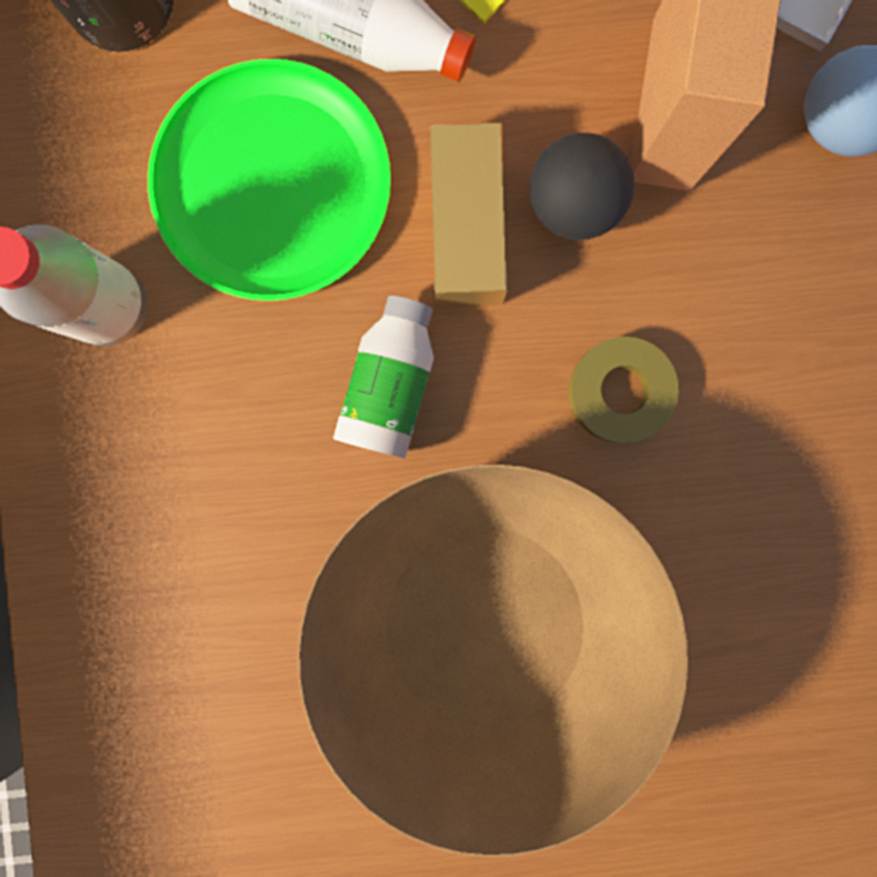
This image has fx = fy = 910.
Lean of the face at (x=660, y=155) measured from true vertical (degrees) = 0
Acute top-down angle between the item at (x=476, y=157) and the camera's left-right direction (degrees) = 88
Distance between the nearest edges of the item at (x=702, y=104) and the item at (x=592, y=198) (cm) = 0.5
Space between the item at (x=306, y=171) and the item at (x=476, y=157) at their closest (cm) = 2.8
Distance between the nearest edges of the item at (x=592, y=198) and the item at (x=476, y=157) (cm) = 1.8
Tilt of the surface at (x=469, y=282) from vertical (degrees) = 89
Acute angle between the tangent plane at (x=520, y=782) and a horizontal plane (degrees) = 62
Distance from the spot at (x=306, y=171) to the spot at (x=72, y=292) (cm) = 18.6
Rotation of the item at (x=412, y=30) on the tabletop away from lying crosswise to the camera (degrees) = 23
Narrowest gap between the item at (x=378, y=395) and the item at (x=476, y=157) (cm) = 0.7
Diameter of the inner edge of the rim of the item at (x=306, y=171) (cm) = 15.4
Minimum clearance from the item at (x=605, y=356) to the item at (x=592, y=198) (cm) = 6.5
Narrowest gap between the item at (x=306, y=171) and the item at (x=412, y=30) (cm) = 1.6
